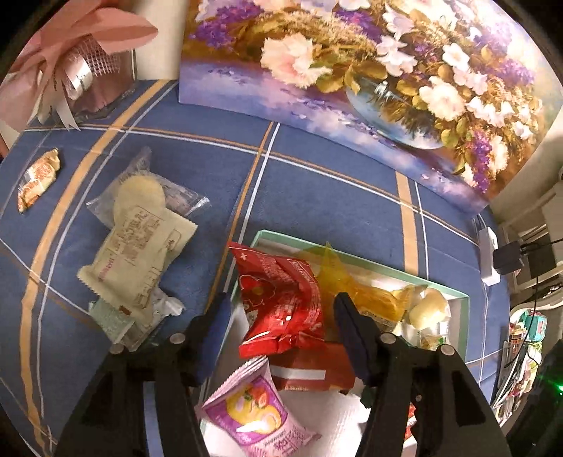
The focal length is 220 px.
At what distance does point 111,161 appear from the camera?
0.633ft

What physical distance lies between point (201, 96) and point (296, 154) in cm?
16.6

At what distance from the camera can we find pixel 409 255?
0.238 metres

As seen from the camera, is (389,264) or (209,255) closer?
(209,255)

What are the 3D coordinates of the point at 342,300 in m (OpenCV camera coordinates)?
(0.030, 0.029, 0.100)

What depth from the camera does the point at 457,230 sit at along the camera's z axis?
0.292 metres

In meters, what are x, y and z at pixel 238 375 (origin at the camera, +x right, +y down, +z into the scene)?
(-0.027, 0.088, 0.119)

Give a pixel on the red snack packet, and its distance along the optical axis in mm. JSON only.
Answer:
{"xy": [282, 302], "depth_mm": 131}

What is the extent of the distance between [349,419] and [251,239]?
0.206 m

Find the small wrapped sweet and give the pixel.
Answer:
[37, 179]

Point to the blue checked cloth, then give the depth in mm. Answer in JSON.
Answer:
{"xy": [317, 197], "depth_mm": 235}

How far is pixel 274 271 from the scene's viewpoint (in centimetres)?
13.8

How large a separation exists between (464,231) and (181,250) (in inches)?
17.66

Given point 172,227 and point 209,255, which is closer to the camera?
point 172,227

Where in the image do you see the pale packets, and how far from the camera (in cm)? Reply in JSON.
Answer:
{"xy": [137, 246], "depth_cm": 12.7}

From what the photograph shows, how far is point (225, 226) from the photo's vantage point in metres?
0.198

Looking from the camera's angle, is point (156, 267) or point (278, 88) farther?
point (278, 88)

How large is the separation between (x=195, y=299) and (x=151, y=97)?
1.068 feet

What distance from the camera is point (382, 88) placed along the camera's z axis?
0.199 m

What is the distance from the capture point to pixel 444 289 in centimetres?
20.0

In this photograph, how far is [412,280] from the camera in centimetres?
19.6
